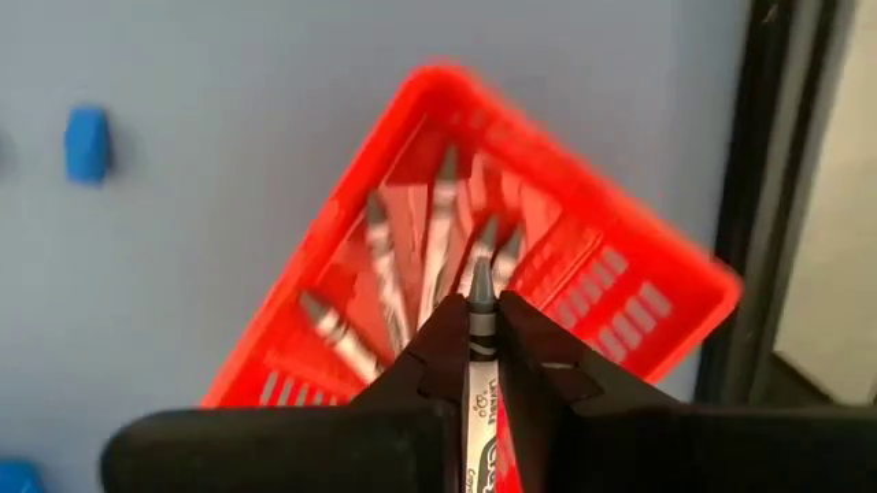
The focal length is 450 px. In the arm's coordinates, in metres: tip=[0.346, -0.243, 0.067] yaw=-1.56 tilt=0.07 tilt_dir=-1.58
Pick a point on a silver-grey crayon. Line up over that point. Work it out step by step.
Silver-grey crayon: pixel (378, 238)
Going straight down, the gripper lands at: (455, 234)
Gap right in the picture: about -0.029 m
Gap up in the picture: about 0.001 m
Picture right, in the arm's axes = (cos(yaw), sin(yaw)) = (cos(-1.56), sin(-1.56)) = (0.011, -1.000)
Picture up, in the arm's axes = (-sin(yaw), cos(yaw)) = (1.000, 0.011)
Move = gap right * picture right + gap up * picture up = -0.029 * (0.011, -1.000) + 0.001 * (1.000, 0.011) = (0.001, 0.029) m
Target = tip + move = (0.346, -0.243) + (0.001, 0.029) = (0.347, -0.214) m
Length of the move = sqrt(0.001^2 + 0.029^2) = 0.029 m
Lined up before the move (within 0.02 m)? 0.029 >= 0.02, so no
